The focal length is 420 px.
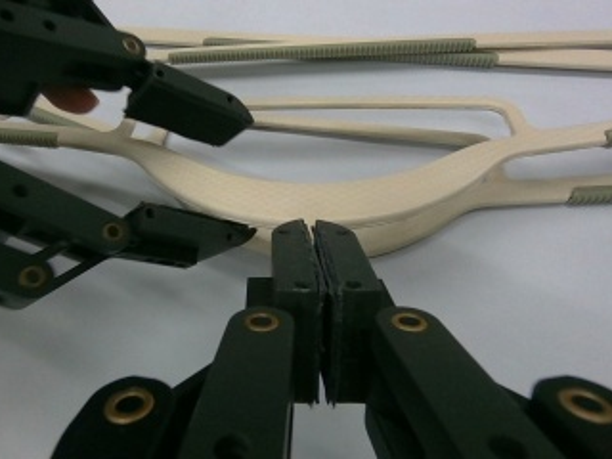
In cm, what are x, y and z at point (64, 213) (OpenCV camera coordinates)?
(-6.0, -0.4, 9.8)

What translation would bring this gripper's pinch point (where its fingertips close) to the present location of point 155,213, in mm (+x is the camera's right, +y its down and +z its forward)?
(-43, -11, 3)

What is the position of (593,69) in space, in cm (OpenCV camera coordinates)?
(13.0, -7.2, 19.8)

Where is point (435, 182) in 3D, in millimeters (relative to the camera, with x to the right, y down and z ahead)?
(36, -13, 122)

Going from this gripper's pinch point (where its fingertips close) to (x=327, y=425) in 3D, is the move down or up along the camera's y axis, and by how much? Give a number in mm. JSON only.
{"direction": "down", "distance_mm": 55}

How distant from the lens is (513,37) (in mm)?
211

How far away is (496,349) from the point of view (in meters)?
0.14

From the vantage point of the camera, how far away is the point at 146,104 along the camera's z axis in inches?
5.43

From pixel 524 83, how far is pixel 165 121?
16.2 cm

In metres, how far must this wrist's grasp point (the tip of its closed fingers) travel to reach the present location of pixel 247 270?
0.05

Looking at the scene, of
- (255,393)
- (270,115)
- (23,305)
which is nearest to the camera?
(255,393)

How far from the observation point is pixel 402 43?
20.6 centimetres

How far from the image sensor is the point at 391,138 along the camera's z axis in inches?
7.33

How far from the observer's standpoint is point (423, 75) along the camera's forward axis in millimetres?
205

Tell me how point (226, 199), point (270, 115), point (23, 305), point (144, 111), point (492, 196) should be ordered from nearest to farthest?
point (23, 305), point (226, 199), point (144, 111), point (492, 196), point (270, 115)

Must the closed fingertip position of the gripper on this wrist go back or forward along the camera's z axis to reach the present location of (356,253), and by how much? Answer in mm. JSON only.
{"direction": "back", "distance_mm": 26}

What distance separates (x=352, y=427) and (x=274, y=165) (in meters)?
0.11

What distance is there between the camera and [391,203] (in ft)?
0.38

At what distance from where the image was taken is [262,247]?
159 mm

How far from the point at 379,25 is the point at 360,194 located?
0.490 feet

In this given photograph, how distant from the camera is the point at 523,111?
0.624ft

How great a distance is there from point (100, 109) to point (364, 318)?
0.637 ft

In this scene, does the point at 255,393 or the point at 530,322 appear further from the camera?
the point at 530,322

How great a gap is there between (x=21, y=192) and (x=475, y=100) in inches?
7.10

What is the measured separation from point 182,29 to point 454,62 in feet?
0.49

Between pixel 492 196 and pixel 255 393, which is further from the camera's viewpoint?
pixel 492 196
